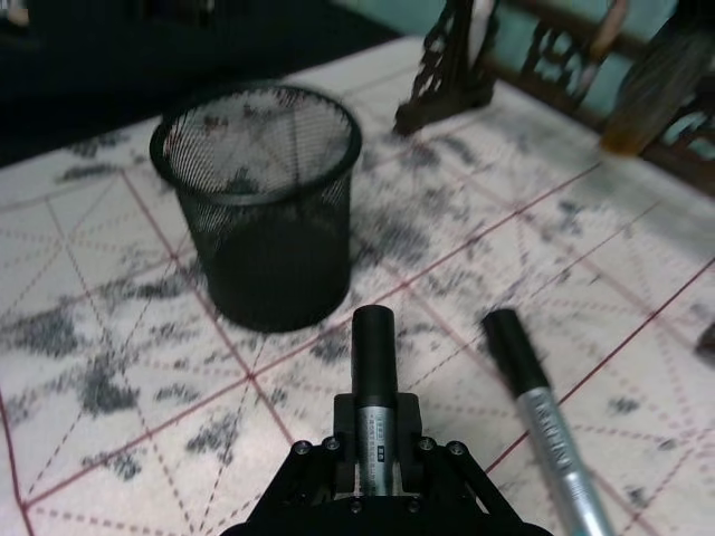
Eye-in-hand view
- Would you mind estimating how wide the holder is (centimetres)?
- 7.6 centimeters
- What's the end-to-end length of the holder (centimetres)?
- 12.6 centimeters
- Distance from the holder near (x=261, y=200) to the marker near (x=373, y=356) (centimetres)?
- 7.2 centimeters
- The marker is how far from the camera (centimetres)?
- 16.7 centimeters
